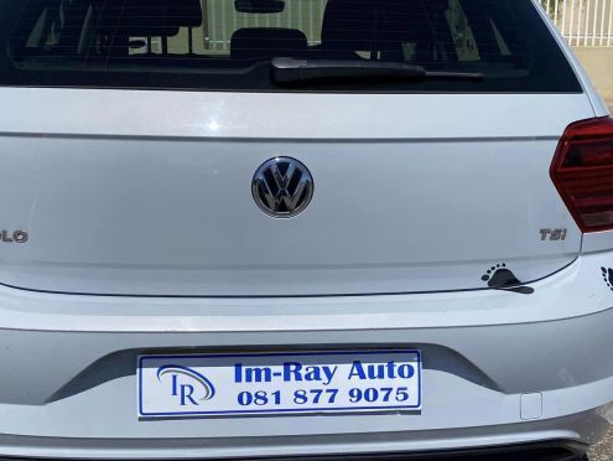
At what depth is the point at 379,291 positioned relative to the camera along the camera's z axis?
2021mm

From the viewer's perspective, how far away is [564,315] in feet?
6.74

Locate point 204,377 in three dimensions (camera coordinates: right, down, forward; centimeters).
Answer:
(-23, 33, 193)

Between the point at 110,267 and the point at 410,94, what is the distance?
2.63 feet

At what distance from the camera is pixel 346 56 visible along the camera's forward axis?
208 cm

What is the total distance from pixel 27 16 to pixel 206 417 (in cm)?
111

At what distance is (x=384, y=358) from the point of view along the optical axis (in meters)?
1.98

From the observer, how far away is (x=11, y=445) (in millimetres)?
1949

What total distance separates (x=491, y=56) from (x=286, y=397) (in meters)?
1.03

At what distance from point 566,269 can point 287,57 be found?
0.86 m

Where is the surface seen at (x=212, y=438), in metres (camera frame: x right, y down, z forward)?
(-0.21, 0.47, 1.95)

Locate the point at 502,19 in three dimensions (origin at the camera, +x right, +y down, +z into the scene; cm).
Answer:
(54, -58, 237)

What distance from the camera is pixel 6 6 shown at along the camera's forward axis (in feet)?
7.26

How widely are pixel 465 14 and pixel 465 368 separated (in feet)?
3.26

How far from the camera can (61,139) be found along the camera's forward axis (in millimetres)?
1919

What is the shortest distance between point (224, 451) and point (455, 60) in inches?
43.8

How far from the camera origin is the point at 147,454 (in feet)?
6.38

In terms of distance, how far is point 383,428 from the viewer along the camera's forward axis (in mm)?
2001
